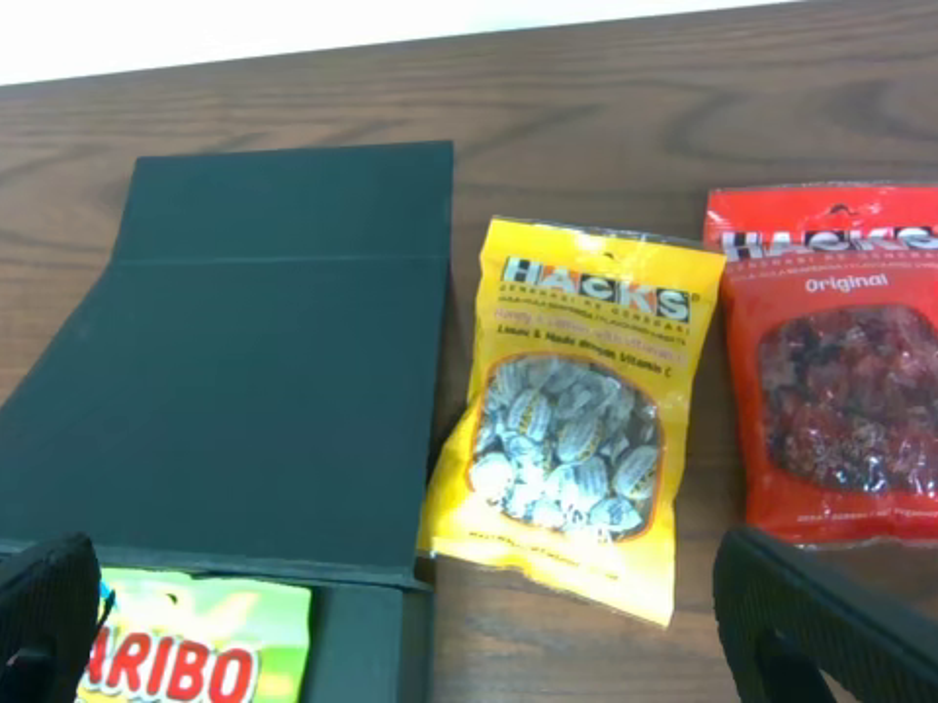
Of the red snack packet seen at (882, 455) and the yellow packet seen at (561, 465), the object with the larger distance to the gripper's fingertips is the red snack packet.
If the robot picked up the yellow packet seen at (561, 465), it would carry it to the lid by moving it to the left in the frame.
